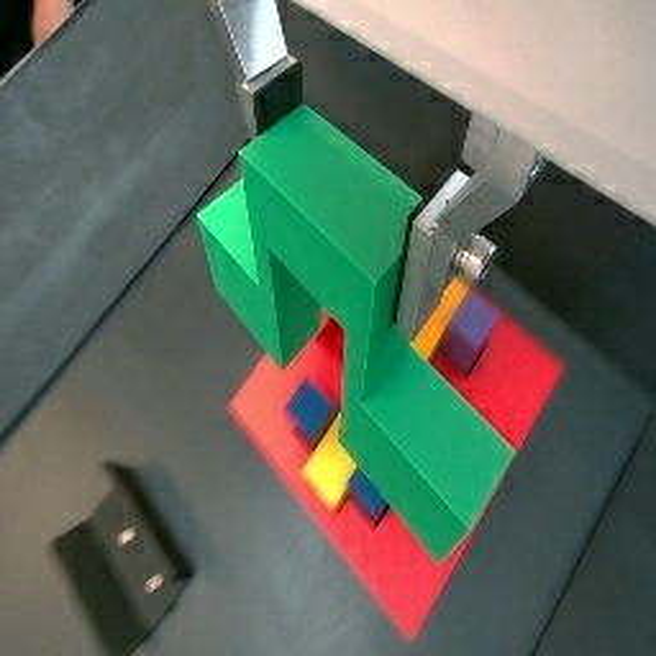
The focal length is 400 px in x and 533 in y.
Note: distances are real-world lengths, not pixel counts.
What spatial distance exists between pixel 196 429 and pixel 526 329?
1.245 ft

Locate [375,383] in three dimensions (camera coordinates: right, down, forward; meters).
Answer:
(0.021, 0.016, 0.156)

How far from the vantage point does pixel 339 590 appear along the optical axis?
1.280 ft

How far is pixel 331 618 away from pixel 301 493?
0.10 meters

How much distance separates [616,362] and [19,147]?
678mm

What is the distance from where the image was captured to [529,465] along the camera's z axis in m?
0.40

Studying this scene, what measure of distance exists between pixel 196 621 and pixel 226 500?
91mm

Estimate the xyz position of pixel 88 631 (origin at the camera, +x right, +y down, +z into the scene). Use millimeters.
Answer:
(-221, 217, 376)

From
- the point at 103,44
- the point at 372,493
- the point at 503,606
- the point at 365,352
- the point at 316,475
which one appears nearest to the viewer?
the point at 365,352

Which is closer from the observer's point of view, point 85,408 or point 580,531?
point 580,531

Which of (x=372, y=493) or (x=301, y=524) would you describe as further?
(x=301, y=524)

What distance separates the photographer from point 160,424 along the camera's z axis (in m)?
0.46

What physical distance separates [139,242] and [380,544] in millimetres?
404

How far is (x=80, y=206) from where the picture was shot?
1.594 ft

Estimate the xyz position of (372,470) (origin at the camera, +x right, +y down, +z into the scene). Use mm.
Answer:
(23, 47, 174)

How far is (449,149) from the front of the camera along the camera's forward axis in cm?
42.6

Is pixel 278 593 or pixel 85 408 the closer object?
pixel 278 593

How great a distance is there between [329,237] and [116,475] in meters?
0.39

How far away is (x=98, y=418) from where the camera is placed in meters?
0.48

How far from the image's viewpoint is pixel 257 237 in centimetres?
15.9

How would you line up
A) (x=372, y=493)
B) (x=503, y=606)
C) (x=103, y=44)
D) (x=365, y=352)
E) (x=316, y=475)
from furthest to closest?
(x=103, y=44) > (x=503, y=606) > (x=316, y=475) > (x=372, y=493) > (x=365, y=352)

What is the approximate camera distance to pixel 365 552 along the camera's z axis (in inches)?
13.68

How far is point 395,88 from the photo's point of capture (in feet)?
1.44
